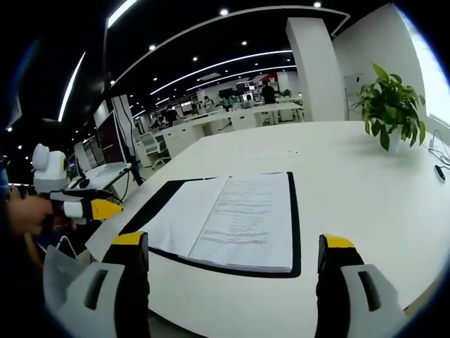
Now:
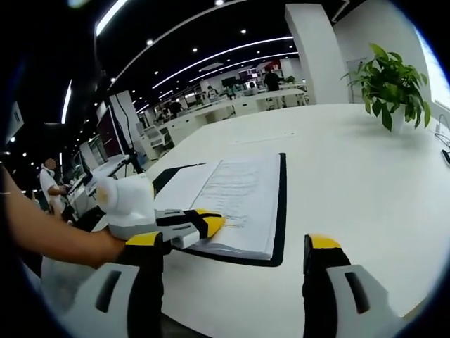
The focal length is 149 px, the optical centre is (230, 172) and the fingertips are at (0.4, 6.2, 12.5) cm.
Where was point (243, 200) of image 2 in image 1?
[258, 218]
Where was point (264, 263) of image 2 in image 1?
[285, 275]
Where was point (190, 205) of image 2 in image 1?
[204, 220]
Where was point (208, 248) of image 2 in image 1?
[228, 264]
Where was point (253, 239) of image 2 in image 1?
[273, 255]
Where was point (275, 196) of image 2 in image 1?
[289, 214]
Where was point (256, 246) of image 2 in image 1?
[276, 261]
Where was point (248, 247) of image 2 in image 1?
[269, 263]
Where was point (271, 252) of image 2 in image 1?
[291, 266]
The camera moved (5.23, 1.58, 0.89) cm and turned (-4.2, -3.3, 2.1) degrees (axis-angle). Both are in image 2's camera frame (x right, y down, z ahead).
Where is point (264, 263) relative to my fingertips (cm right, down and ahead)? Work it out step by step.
Match in image 1: (285, 275)
Lens distortion: too large to triangulate
Depth by eye ≈ 17.2 cm
Right of the camera ≈ 4.6 cm
Down from the camera ≈ 12.3 cm
From the fingertips = (right, down, depth) - fingertips = (4.6, 12.3, 17.2) - (0.4, 6.2, 12.5) = (4.2, 6.1, 4.7) cm
Between the fingers? no
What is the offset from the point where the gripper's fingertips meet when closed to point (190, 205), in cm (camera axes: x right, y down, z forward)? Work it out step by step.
Match in image 1: (204, 220)
Lens distortion: small
With the camera's turn undone = (204, 220) rotated by (4.2, 3.3, -2.1) degrees = (215, 209)
Shift in x = 215 - 190 = 25 px
Pixels from centre = 215 - 230 = -15 px
Depth = (focal length · move right - pixels from centre · move ahead) / shift = (149 · 5.23 - (-15) · 0.89) / 25 = (779.27 - (-13.35)) / 25 = 792.62 / 25 = 31.7 cm
Right of the camera ≈ -9.0 cm
Down from the camera ≈ 7.2 cm
From the fingertips = (right, down, depth) - fingertips = (-9.0, 7.2, 31.7) - (0.4, 6.2, 12.5) = (-9.4, 1.0, 19.2) cm
Between the fingers? no
